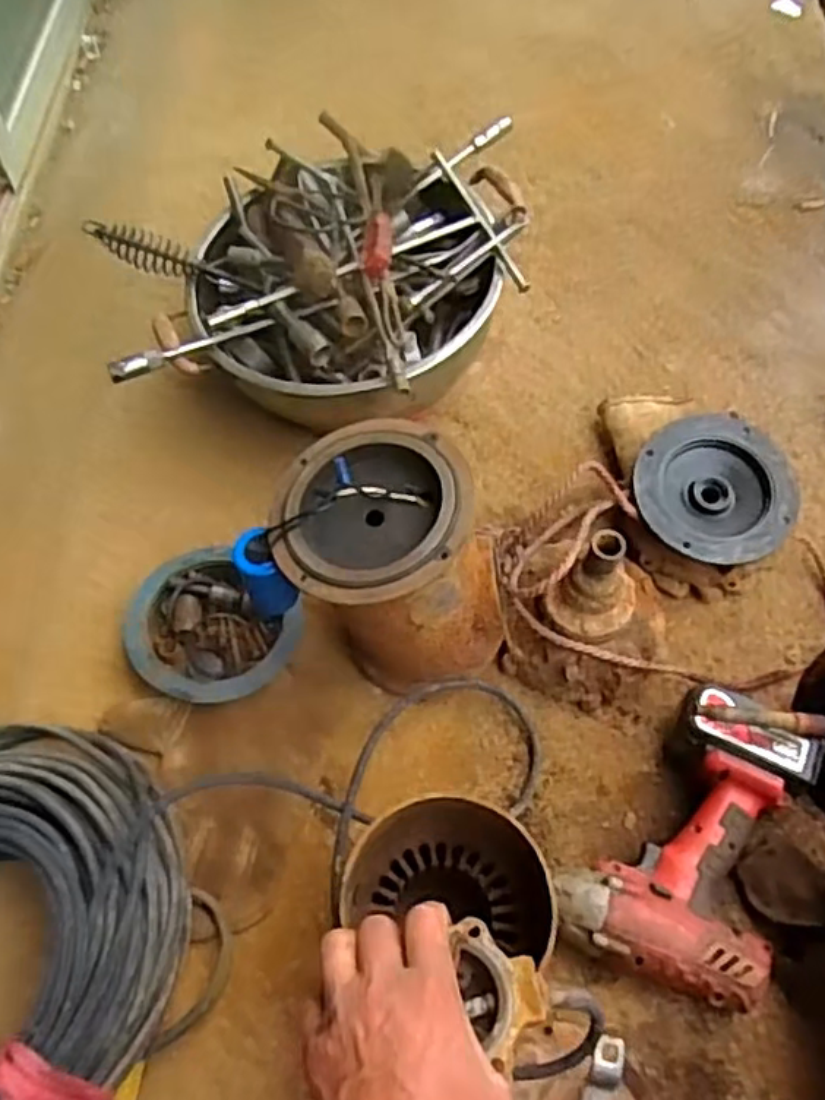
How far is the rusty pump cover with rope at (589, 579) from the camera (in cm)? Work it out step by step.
Edges: (545, 498), (633, 710)
Physical size ≈ 20.0 cm
Apparent size = √((633 − 545)² + (710 − 498)²) = 230 px
Focal length ≈ 870 px
Depth = focal length × physical size ÷ apparent size = 870 × 20.0 ÷ 230 = 75.7 cm
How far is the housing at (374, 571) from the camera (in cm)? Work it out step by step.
Edges: (386, 419), (386, 691)
Physical size ≈ 22.3 cm
Apparent size = 691 − 419 = 272 px
Depth = focal length × physical size ÷ apparent size = 870 × 22.3 ÷ 272 = 71.3 cm
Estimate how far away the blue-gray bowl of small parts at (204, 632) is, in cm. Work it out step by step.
Edges: (120, 627), (303, 626)
Physical size ≈ 16.5 cm
Apparent size = √((303 − 120)² + (627 − 626)²) = 183 px
Depth = focal length × physical size ÷ apparent size = 870 × 16.5 ÷ 183 = 78.4 cm
